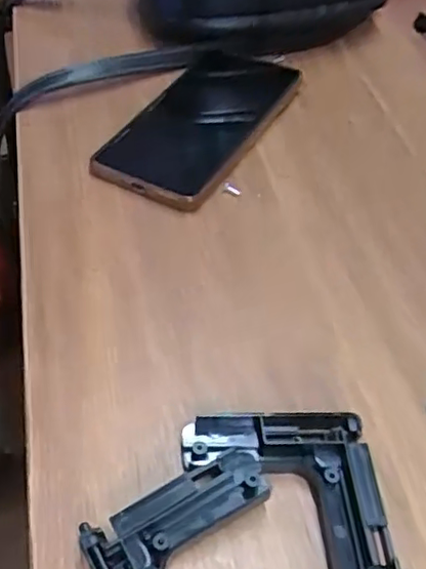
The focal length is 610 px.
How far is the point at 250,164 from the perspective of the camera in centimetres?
39.2

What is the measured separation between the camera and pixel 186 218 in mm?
356

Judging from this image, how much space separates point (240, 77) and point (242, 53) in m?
0.023

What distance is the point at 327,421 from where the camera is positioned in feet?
0.862

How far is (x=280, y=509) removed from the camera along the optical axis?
9.66 inches

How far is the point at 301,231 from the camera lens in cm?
36.0

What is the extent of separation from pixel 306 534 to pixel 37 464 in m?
0.114

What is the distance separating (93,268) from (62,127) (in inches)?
4.84

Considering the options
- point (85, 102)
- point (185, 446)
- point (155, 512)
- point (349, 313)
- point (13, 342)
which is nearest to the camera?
point (155, 512)

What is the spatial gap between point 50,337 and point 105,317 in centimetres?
2.9

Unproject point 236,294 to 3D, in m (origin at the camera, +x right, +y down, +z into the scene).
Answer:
(0.012, 0.006, 0.321)

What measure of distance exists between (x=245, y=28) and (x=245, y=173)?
0.438 feet

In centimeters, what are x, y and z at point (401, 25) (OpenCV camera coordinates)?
(15.2, -21.0, 52.7)

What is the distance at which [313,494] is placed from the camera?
25.1 centimetres

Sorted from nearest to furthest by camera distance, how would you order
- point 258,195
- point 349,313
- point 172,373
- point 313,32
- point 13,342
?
1. point 172,373
2. point 349,313
3. point 258,195
4. point 313,32
5. point 13,342

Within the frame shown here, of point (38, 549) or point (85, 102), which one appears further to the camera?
point (85, 102)

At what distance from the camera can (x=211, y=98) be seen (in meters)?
0.506

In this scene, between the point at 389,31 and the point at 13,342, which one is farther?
the point at 13,342

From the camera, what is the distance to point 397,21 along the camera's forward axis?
526 mm

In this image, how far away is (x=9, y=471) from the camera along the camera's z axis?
99.8 cm

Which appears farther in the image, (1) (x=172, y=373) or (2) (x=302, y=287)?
(2) (x=302, y=287)

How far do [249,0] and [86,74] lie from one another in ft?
0.407

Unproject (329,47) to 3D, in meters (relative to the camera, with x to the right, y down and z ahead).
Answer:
(0.091, -0.188, 0.510)
